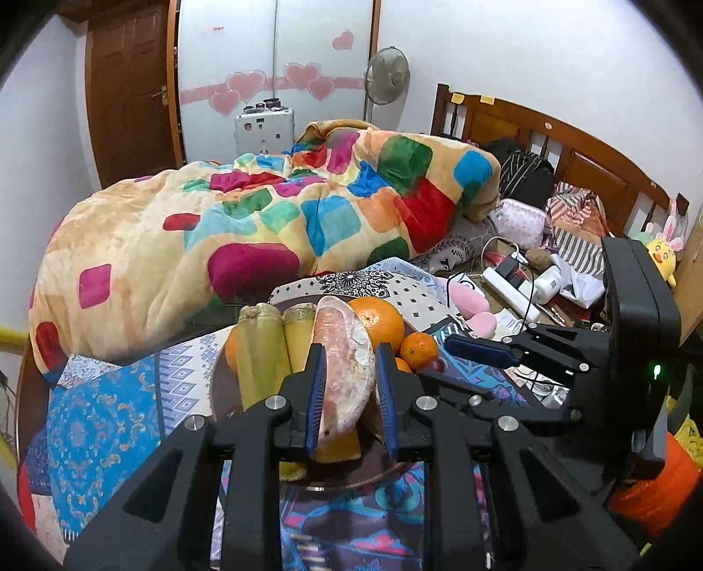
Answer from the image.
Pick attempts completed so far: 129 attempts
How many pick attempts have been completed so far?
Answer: 129 attempts
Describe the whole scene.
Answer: A black gripper reaches toward a round tray of fruit resting on patterned cloths in a bedroom. Behind it is a bulky blanket with colourful patches, with a wooden headboard and a clutter of bags and small items to the right. A white wardrobe, a fan and a brown door are at the back of the room.
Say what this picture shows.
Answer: A black two-fingered gripper is held over a tray of fruit on a cloth-covered surface in a cluttered bedroom.
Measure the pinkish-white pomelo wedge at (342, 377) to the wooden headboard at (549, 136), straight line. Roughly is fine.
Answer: Approx. 1343 mm.
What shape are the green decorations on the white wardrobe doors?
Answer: They're pink hearts, not green.
